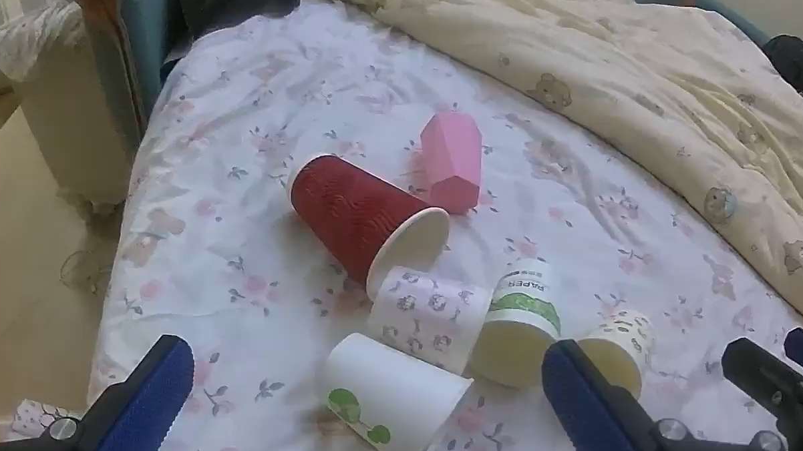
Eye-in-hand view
Input: Give the 3D distance separating the cream quilt near (x=666, y=83) and the red cup near (x=373, y=227). (in millimeters)
Output: About 626 millimeters
Input: Find the true width of the pink hexagonal cup near (x=451, y=139). (in millimeters)
Output: About 57 millimeters
Input: Which one is deeper in the image, the red cup near (x=373, y=227) or the pink hexagonal cup near (x=451, y=139)?
Output: The pink hexagonal cup
Input: Please tell me the depth of the cream quilt near (x=666, y=83) as seen from the camera. (in millimeters)
Output: About 542 millimeters
